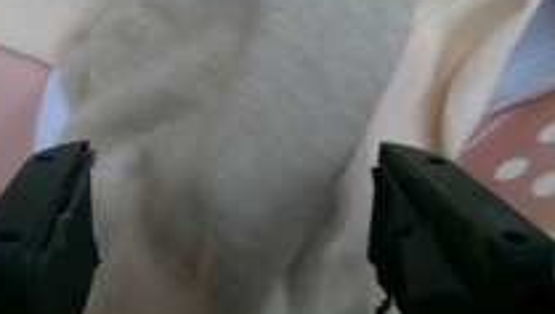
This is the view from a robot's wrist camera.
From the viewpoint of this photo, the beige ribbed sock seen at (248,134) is 10.9 cm away.
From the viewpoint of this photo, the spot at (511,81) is 17.5 cm away.
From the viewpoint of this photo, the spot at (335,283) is 11.8 cm away.
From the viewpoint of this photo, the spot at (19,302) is 6.6 cm away.
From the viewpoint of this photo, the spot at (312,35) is 11.3 cm away.
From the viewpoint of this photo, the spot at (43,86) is 15.7 cm away.
